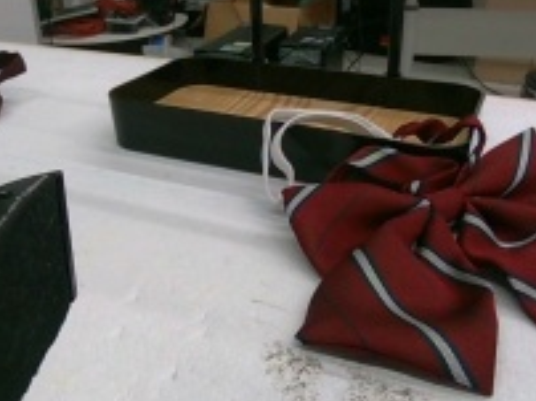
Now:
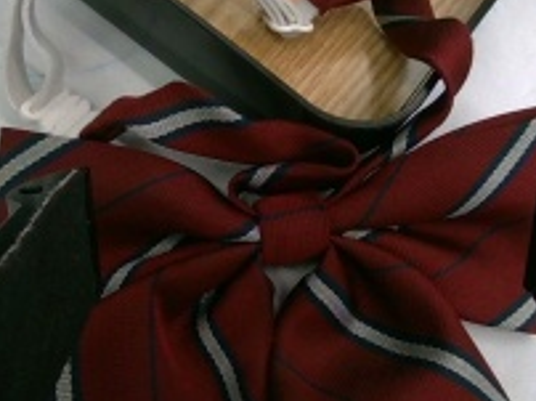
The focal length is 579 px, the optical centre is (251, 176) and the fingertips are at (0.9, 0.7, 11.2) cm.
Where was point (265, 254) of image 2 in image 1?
[437, 210]
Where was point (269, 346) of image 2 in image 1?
[462, 250]
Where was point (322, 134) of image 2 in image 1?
[435, 158]
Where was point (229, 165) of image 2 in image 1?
[400, 181]
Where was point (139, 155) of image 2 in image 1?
[354, 184]
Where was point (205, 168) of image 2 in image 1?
[389, 182]
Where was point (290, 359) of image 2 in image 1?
[477, 249]
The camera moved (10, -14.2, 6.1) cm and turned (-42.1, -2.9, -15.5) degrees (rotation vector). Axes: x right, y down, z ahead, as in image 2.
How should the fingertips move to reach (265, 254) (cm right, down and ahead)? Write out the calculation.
Match in image 1: (437, 210)
Lens distortion: small
Corrected for the turn = (437, 210) rotated by (42.1, 2.9, 15.5) degrees = (568, -209)
Shift in y = -209 - 254 = -463 px
Pixels from centre = -209 - 176 = -385 px
Depth = (focal length * move down - pixels from centre * move ahead) / shift = (579 * (-14.2) - (-385) * 6.1) / (-463) = (-8221.8 - (-2348.5)) / (-463) = -5873.3 / (-463) = 12.7 cm
Right of the camera = (x - centre x) * depth / focal length = (265 - 251) * 12.7 / 579 = 0.3 cm
Down from the camera = (y - centre y) * depth / focal length = (254 - 176) * 12.7 / 579 = 1.7 cm
Offset = (right, down, depth) - fingertips = (0.3, 1.7, 12.7) - (0.9, 0.7, 11.2) = (-0.6, 1.0, 1.5) cm
Between the fingers? maybe
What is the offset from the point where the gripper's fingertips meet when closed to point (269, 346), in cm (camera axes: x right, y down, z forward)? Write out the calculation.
Match in image 1: (462, 250)
Lens distortion: small
Corrected for the turn = (462, 250) rotated by (42.1, 2.9, 15.5) degrees = (568, -145)
Shift in y = -145 - 346 = -491 px
Pixels from centre = -145 - 176 = -321 px
Depth = (focal length * move down - pixels from centre * move ahead) / shift = (579 * (-14.2) - (-321) * 6.1) / (-491) = (-8221.8 - (-1958.1)) / (-491) = -6263.7 / (-491) = 12.8 cm
Right of the camera = (x - centre x) * depth / focal length = (269 - 251) * 12.8 / 579 = 0.4 cm
Down from the camera = (y - centre y) * depth / focal length = (346 - 176) * 12.8 / 579 = 3.8 cm
Offset = (right, down, depth) - fingertips = (0.4, 3.8, 12.8) - (0.9, 0.7, 11.2) = (-0.5, 3.1, 1.6) cm
Between the fingers? no
